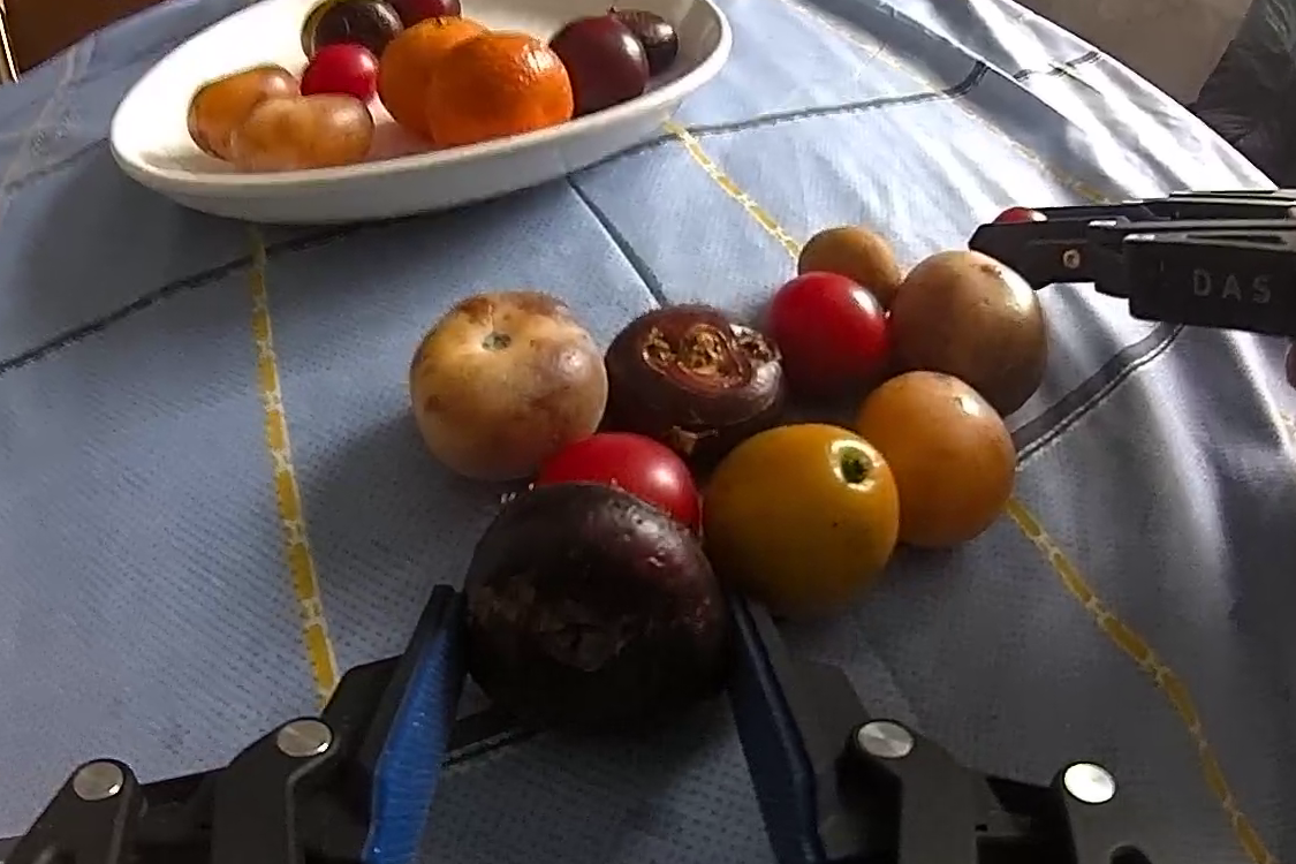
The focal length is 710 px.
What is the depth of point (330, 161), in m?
0.19
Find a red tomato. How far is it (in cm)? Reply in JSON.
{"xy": [830, 330], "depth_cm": 15.5}
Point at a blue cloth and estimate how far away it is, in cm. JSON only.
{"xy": [86, 454], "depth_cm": 16.1}
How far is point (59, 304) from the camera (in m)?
0.20
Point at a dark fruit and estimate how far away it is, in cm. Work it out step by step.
Location: (592, 595)
Opposite edges: (467, 607), (725, 607)
Size in pixels = 725 − 467 = 258 px
Actual size ≈ 4.0 cm
Depth = focal length × actual size ÷ size in pixels = 710 × 4.0 ÷ 258 = 11.0 cm
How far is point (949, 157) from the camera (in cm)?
25.3
